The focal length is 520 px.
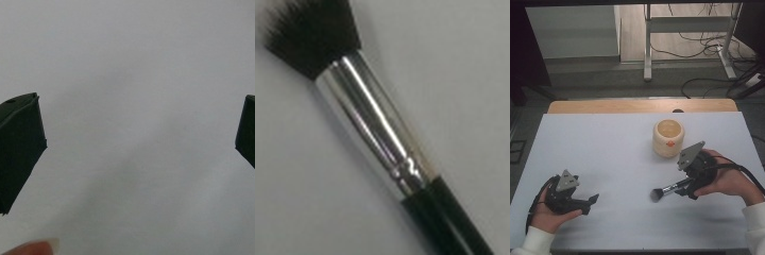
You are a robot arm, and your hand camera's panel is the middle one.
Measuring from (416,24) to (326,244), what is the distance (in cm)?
8.9

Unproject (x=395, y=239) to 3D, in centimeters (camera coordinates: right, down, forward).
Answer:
(0.4, 3.9, 18.3)

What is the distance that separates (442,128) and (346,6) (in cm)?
5.8

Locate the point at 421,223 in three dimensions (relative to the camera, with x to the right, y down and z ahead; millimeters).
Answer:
(13, 31, 172)

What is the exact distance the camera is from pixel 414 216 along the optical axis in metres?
0.173

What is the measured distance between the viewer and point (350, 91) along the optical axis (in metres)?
0.171

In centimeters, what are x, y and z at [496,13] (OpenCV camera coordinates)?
(4.6, -4.6, 20.4)

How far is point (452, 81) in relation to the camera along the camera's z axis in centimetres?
19.6

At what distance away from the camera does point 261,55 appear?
189 mm

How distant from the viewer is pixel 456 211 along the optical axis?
171mm

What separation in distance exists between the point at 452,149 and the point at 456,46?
0.041m

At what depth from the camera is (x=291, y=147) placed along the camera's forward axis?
185mm

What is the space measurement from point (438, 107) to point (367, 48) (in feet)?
0.115

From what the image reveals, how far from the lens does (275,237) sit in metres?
0.178

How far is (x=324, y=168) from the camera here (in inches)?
7.27

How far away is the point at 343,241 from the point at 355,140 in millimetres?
36

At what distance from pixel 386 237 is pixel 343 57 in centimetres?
6.4

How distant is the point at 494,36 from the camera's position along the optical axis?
0.202 m
